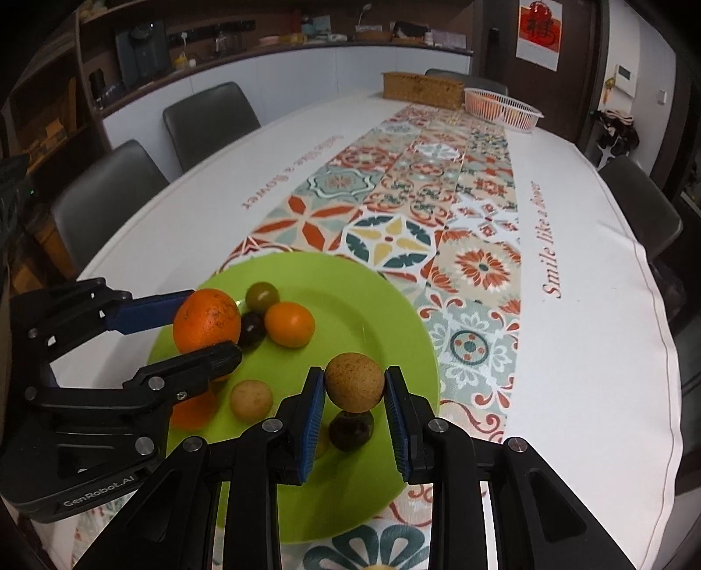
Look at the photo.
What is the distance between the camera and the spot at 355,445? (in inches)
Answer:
The distance from the camera to the spot at 355,445 is 5 inches.
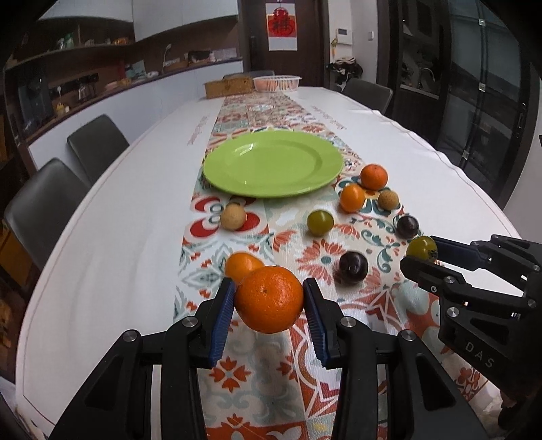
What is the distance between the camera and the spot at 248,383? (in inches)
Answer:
The distance from the camera to the spot at 248,383 is 5 inches.
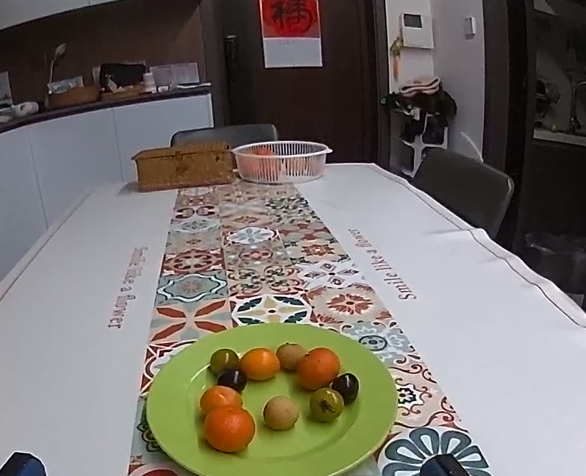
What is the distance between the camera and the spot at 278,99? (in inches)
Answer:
The distance from the camera to the spot at 278,99 is 101 inches.
